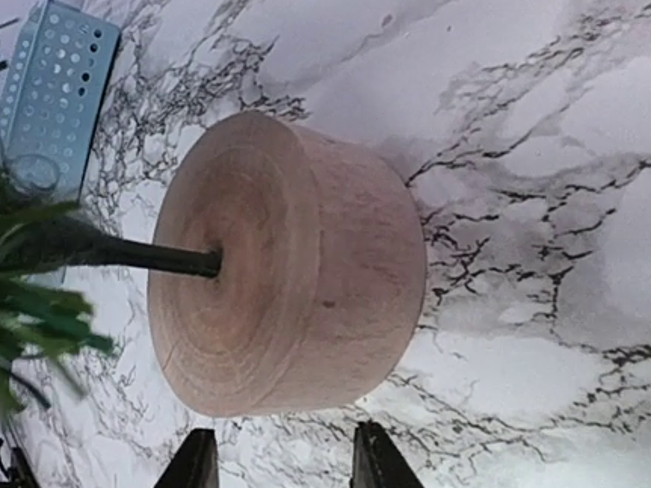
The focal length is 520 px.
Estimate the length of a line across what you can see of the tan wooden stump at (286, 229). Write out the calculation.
True size ≈ 9.0 cm
Endpoints: (286, 124), (286, 410)
Apparent size = 410 - 124 = 286 px
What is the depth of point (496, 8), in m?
0.164
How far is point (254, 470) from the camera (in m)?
0.212
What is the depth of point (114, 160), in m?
0.425
